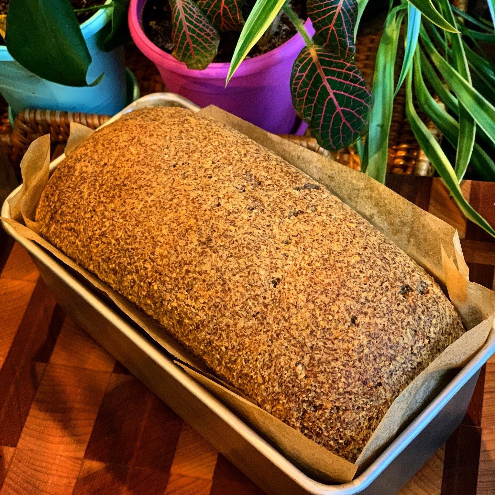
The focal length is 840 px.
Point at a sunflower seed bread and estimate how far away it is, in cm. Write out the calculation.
Location: (250, 270)
Opposite edges: (75, 151), (410, 380)
Size in the image = √((410 - 75)² + (380 - 151)²) = 406 px
Actual size ≈ 23.4 cm
Distance = focal length · actual size / size in the image = 840 · 23.4 / 406 = 48.4 cm
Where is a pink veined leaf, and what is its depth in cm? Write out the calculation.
Location: (330, 96)
Opposite edges: (307, 47), (350, 144)
Size in the image = √((350 - 307)² + (144 - 47)²) = 106 px
Actual size ≈ 6.7 cm
Distance = focal length · actual size / size in the image = 840 · 6.7 / 106 = 53.1 cm
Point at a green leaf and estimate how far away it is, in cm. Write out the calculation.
Location: (382, 96)
Opposite edges: (373, 178), (393, 9)
Size in the image = √((393 - 373)² + (178 - 9)²) = 170 px
Actual size ≈ 11.8 cm
Distance = focal length · actual size / size in the image = 840 · 11.8 / 170 = 58.3 cm
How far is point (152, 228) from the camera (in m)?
0.498
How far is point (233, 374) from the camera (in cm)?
46.5
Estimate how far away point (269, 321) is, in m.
0.464
